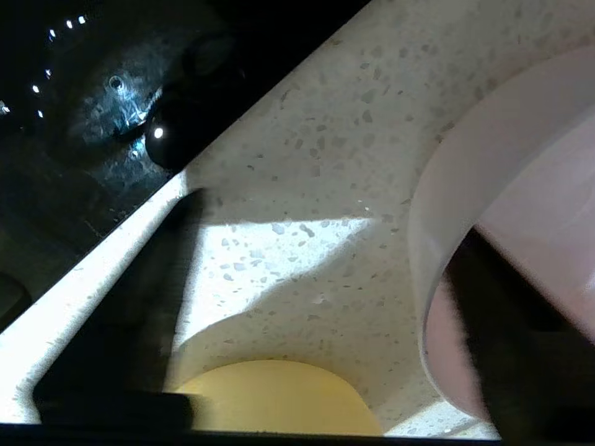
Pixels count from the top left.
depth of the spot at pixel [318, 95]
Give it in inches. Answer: Its depth is about 4.7 in.
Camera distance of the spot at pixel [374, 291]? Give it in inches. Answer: It's about 6.5 in away.
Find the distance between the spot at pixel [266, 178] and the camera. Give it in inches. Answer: The spot at pixel [266, 178] sits about 5.1 in away.
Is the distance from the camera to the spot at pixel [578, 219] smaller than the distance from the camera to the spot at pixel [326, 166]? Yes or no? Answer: no
